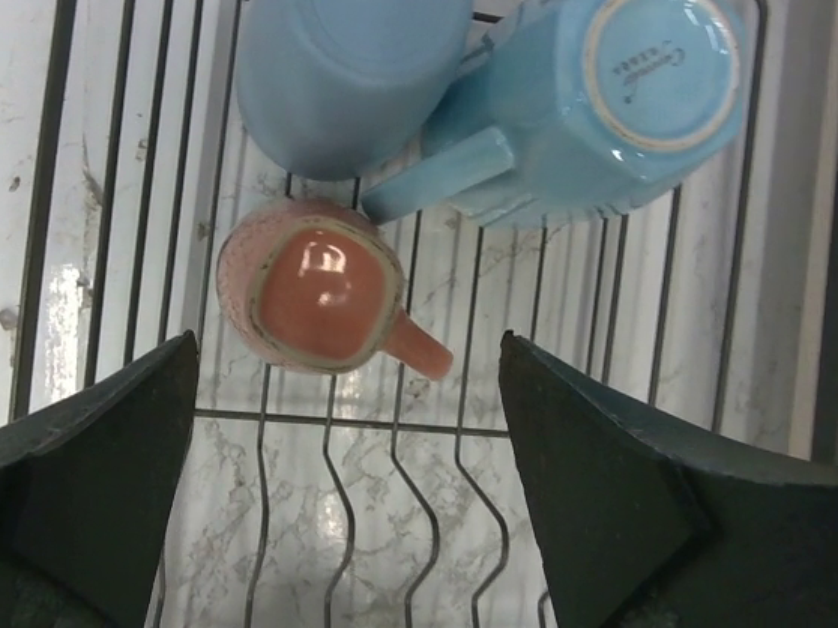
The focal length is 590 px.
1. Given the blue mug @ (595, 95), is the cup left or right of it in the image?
left
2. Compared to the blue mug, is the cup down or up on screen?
down
